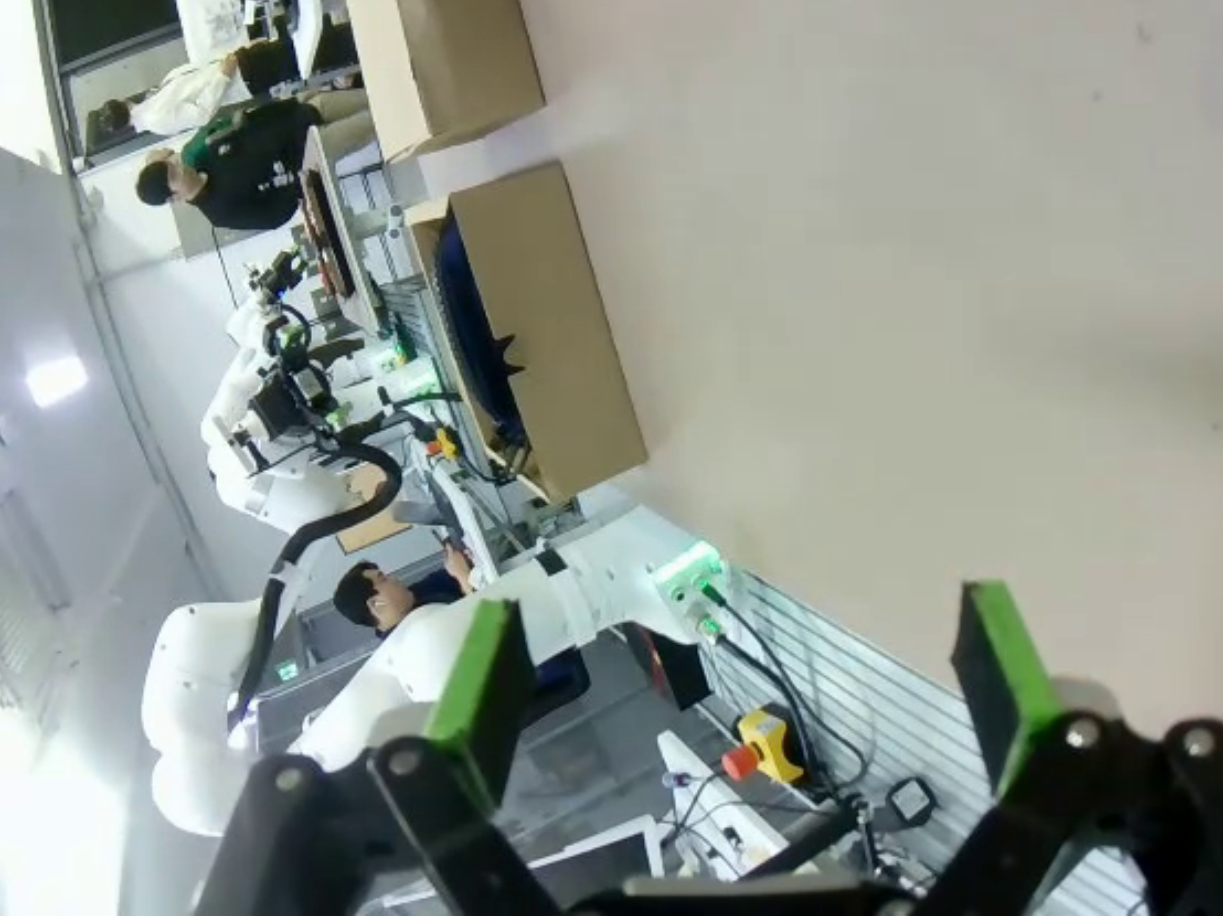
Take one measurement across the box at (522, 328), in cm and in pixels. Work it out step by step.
Real size ~ 23.5 cm
Opposite edges: (480, 187), (573, 495)
Apparent size = sqrt((573 - 480)**2 + (495 - 187)**2) = 322 px
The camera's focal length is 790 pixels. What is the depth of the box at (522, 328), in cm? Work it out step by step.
Depth = focal length * real size / apparent size = 790 * 23.5 / 322 = 57.7 cm
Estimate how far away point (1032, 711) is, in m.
0.10
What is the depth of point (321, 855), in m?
0.08
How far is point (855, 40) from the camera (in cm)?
27.3
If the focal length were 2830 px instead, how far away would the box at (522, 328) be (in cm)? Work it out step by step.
Depth = focal length * real size / apparent size = 2830 * 23.5 / 322 = 206.5 cm
